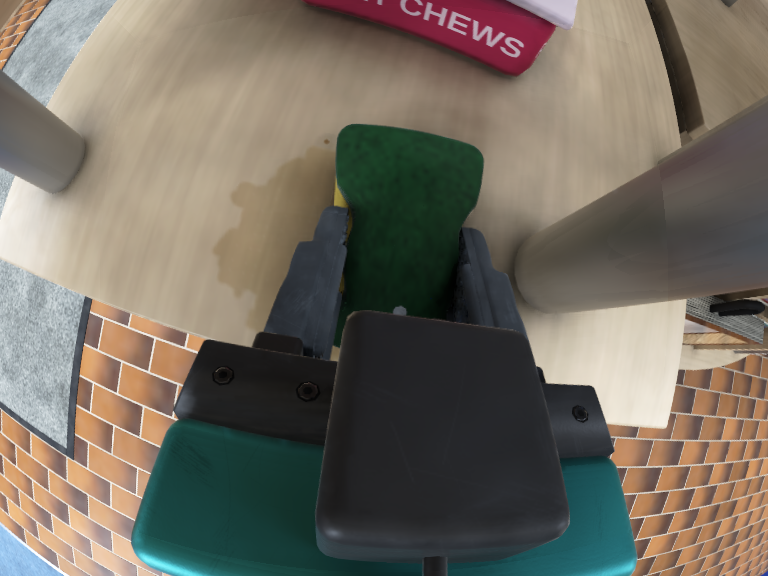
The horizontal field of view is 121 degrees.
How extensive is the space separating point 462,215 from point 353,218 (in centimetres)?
4.5

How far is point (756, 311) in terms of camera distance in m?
0.35

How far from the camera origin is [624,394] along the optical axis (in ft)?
0.57

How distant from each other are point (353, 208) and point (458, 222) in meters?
0.04

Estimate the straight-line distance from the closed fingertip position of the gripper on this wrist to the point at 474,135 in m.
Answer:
0.08

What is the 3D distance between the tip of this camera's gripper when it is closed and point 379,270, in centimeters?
2.4

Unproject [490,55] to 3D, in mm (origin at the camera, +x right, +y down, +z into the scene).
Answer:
(62, -135, 175)

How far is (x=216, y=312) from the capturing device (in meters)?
0.16

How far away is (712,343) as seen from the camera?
566mm

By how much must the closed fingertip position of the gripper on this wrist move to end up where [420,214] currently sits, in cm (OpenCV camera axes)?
(0.8, -1.0, -1.4)

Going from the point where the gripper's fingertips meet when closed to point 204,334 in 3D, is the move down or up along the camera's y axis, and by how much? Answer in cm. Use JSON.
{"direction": "down", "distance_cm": 4.2}

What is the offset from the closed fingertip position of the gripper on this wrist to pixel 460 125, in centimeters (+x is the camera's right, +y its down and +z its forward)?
(3.6, -7.1, 2.7)

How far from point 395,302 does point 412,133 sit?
7.3 cm

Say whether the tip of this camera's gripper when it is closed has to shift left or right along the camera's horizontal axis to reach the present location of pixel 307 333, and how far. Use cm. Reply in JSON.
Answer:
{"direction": "left", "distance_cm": 2.7}

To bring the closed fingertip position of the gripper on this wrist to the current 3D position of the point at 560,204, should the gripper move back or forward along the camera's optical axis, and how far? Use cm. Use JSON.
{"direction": "forward", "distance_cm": 2.7}

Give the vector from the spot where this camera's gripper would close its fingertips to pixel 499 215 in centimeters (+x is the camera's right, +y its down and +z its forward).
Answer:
(5.3, -1.8, 2.3)

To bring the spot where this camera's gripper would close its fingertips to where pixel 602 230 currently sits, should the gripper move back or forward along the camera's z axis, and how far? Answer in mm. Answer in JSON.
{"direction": "back", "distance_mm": 53}

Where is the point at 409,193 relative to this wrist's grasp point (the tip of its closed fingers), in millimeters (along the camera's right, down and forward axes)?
(3, -19, -14)

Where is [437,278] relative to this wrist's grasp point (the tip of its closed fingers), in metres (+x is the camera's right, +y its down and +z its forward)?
(0.014, 0.016, -0.016)

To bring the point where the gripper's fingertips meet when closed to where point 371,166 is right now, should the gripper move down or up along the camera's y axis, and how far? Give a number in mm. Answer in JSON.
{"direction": "up", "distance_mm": 31}
